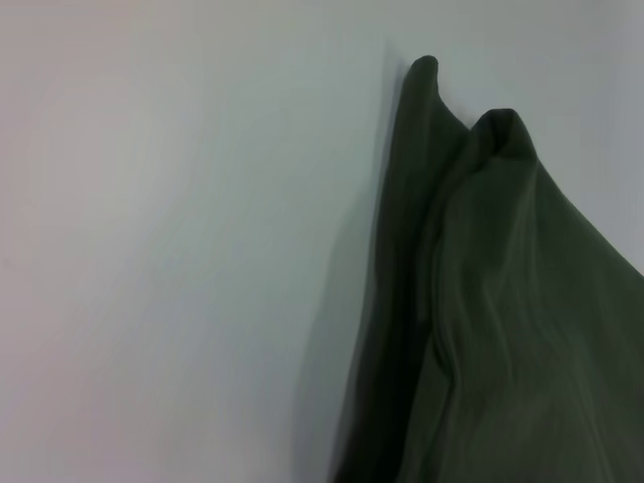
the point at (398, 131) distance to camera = 27.4 cm
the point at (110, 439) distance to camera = 15.2 cm
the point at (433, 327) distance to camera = 21.7 cm
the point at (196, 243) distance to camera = 18.7 cm
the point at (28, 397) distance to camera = 14.2 cm
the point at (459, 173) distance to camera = 27.1 cm
